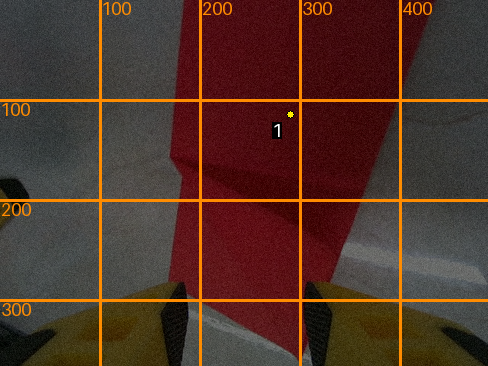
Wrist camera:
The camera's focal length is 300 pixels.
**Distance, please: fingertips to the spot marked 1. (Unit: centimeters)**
8.3 centimetres

